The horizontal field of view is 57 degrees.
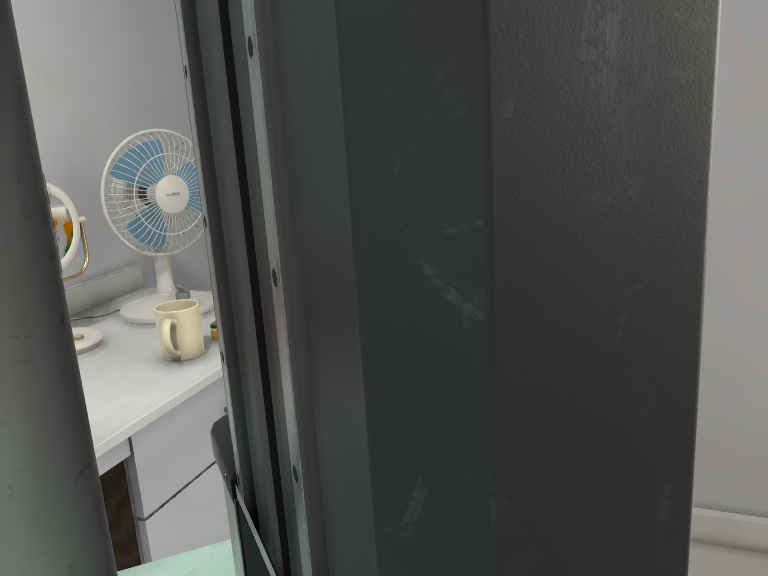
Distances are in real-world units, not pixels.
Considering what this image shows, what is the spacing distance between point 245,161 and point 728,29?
5.387 ft

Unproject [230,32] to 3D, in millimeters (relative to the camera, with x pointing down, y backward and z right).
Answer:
(-80, -222, -48)

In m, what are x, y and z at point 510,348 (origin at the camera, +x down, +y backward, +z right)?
(0.012, -0.144, 0.026)

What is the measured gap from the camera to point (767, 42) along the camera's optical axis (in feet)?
5.064

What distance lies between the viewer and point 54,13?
1546 mm

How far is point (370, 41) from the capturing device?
13.5cm

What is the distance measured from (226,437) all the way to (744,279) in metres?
1.614

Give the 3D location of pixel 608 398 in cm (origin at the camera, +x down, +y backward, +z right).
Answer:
(2.5, -15.8, 5.0)

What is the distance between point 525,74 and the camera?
5.20 inches

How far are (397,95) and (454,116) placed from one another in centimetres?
1.2

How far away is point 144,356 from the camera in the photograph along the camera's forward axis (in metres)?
1.312

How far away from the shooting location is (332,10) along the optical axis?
138 mm

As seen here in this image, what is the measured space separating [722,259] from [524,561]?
1.724 m

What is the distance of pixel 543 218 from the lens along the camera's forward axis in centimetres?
14.1

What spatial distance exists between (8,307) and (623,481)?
170mm

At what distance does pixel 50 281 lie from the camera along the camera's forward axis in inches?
8.43

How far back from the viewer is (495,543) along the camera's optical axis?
0.508 feet

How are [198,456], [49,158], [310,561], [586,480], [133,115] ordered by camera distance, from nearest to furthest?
[586,480], [310,561], [198,456], [49,158], [133,115]

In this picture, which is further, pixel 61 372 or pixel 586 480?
pixel 61 372

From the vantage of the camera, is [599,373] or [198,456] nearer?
[599,373]

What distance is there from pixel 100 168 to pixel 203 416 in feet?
2.507

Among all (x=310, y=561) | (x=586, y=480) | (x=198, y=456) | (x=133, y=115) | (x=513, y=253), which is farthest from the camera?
(x=133, y=115)

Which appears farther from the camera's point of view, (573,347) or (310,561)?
(310,561)
